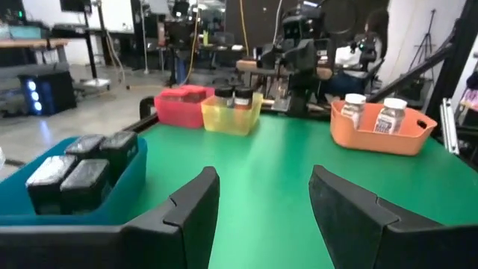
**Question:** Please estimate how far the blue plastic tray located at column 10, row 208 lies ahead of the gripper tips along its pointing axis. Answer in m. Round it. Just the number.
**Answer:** 0.14

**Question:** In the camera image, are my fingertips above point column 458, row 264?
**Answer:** yes

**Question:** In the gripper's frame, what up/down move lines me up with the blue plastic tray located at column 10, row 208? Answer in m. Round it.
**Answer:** 0.12 down

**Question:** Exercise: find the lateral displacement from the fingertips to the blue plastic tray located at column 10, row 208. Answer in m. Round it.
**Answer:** 0.28 to the left

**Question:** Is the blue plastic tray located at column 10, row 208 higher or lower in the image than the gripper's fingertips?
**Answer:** lower

